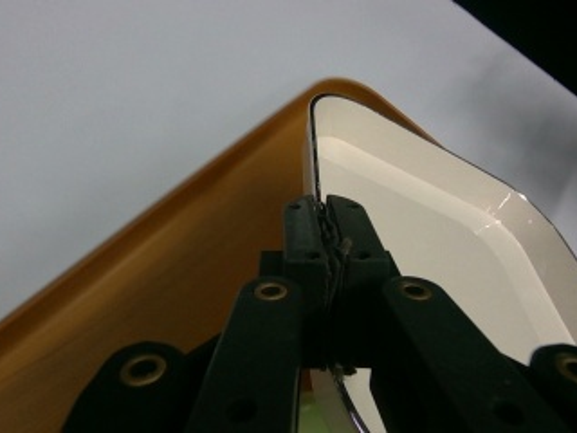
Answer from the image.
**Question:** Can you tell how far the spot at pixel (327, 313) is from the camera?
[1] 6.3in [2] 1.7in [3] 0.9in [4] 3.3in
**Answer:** 4

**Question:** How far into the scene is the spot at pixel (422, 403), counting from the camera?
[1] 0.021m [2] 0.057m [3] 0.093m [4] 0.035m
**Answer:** 2

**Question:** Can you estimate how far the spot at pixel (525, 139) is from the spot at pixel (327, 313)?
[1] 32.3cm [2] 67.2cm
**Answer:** 1

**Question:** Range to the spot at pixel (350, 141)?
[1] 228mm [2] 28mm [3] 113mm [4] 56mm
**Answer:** 1

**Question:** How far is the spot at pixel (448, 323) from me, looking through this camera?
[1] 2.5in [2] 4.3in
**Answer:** 1

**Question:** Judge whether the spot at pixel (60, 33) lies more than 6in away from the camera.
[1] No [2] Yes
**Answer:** 2

